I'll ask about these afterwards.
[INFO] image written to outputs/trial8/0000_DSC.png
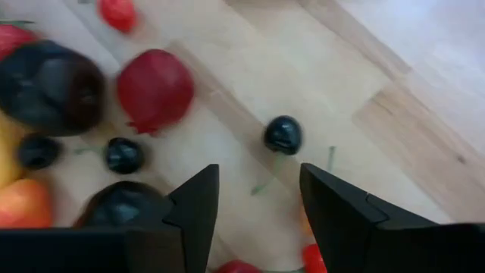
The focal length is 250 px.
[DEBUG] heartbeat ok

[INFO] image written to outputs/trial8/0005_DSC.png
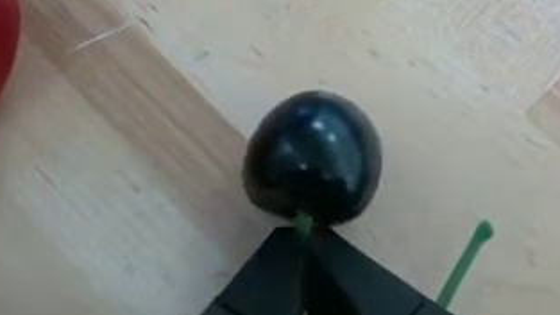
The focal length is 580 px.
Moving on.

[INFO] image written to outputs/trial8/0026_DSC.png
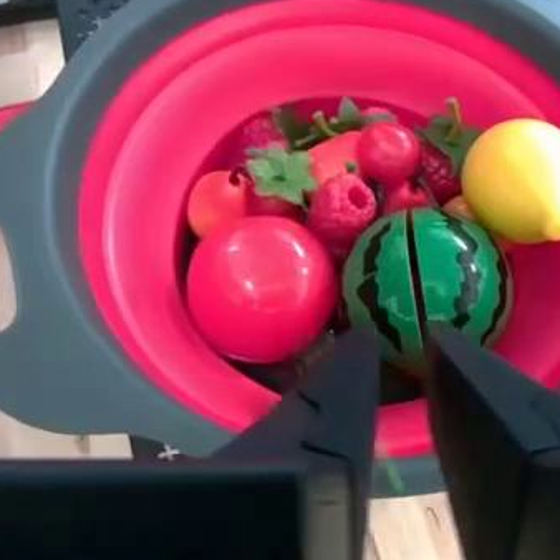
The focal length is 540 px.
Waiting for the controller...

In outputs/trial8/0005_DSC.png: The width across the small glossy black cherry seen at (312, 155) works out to 24 millimetres.
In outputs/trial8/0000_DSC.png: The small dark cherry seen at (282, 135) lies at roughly 147 millimetres from the camera.
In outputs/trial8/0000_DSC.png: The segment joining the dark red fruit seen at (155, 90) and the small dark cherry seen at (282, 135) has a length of 76 millimetres.
